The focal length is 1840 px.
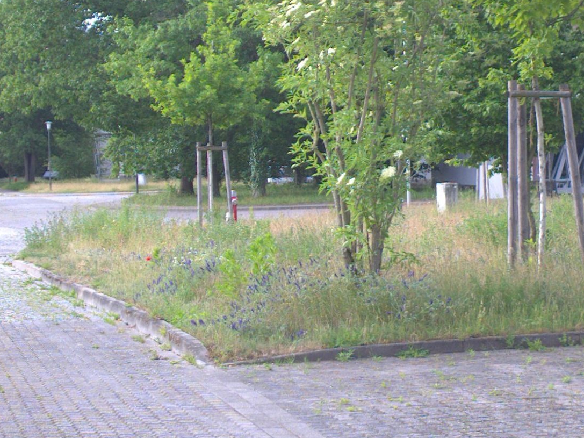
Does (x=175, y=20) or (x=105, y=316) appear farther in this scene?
(x=175, y=20)

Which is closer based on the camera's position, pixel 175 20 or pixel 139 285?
pixel 139 285

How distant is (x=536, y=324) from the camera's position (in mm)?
15441

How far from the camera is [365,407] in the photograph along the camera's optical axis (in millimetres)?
12438

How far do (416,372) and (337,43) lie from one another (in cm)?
310

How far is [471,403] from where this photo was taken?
12.4 metres

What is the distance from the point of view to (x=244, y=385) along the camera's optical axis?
1379cm

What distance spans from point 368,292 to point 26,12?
216 feet

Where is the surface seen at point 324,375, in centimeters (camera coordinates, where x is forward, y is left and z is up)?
(1423, -25, -121)

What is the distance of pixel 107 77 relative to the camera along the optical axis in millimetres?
78097

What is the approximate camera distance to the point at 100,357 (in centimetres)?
1594

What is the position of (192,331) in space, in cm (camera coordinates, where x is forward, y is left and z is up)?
(1649, 89, -100)

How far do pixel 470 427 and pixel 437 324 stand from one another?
4.14 meters

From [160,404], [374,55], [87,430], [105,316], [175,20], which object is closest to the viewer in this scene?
[87,430]

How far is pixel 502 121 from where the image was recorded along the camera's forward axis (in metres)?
21.2

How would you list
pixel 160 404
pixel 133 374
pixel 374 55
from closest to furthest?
pixel 160 404, pixel 133 374, pixel 374 55

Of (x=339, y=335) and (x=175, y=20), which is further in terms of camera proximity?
(x=175, y=20)

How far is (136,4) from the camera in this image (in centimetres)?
7990

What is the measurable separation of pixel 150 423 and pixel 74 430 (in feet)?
1.74

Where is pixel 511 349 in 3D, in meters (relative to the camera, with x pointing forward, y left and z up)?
(15.04, -1.80, -1.06)

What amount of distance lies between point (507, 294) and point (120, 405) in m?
4.53

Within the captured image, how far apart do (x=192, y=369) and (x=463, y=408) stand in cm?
342

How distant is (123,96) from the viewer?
78.5 metres
